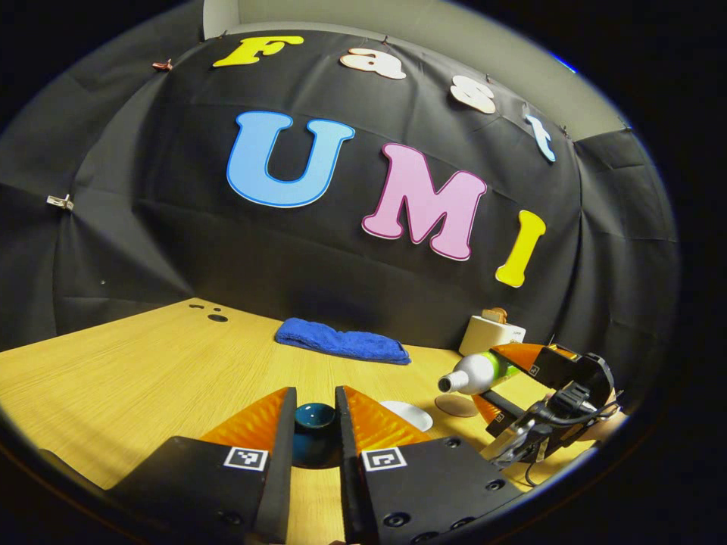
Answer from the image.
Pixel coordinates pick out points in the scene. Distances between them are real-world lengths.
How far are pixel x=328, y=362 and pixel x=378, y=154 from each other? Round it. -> approx 65cm
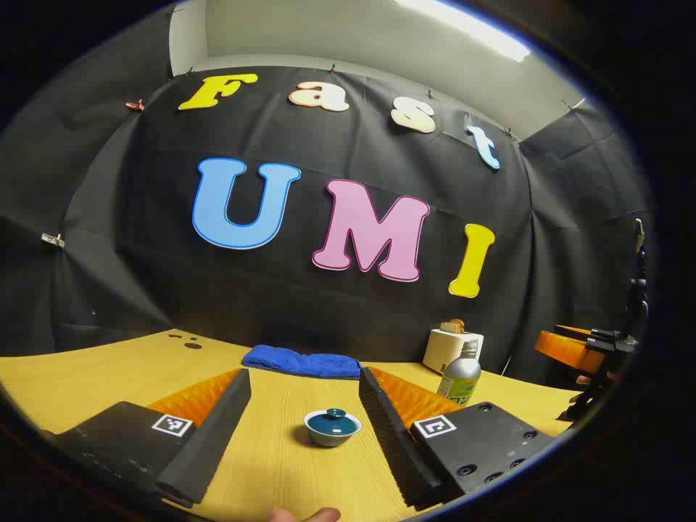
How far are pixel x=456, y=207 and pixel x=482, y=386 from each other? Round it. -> approx 75cm
